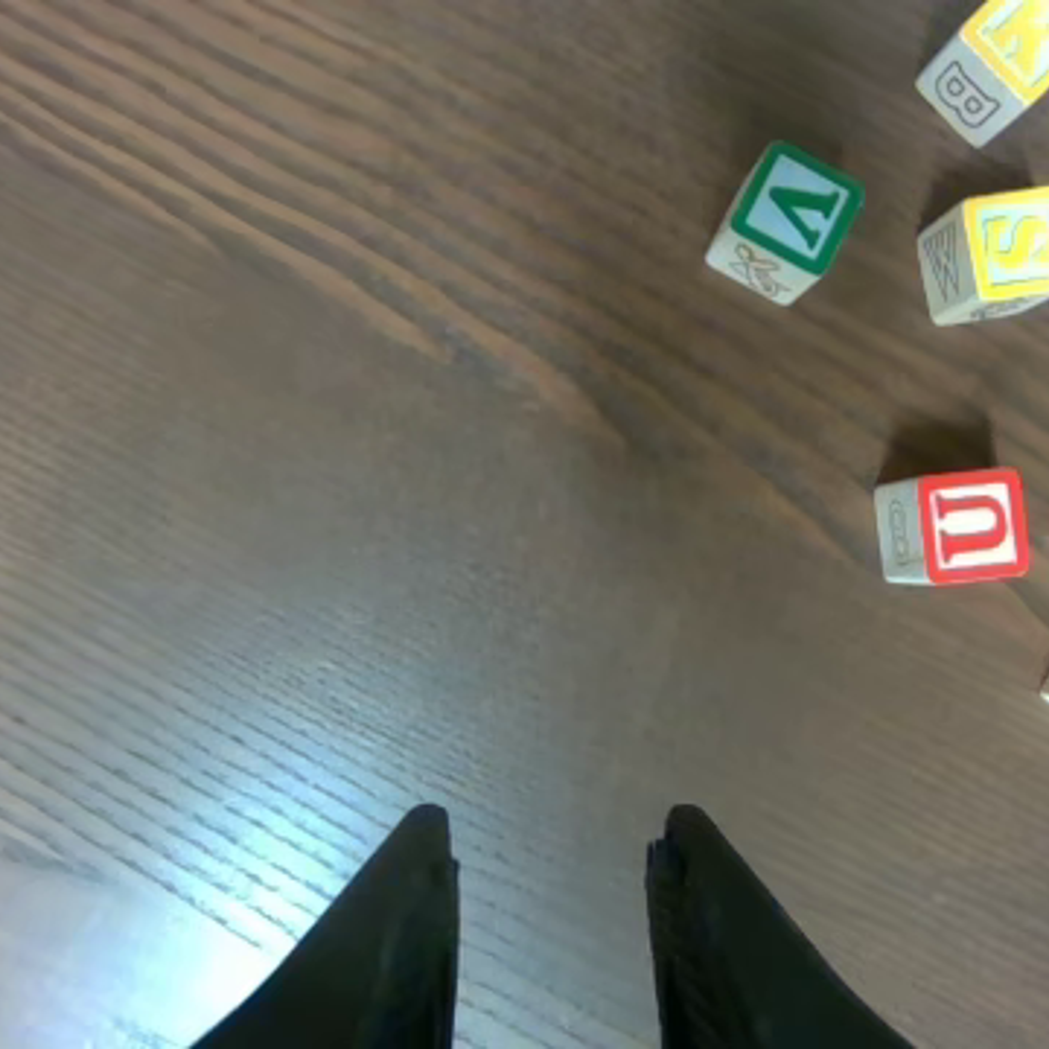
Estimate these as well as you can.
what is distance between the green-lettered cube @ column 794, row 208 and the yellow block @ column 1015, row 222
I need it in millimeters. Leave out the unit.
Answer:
64
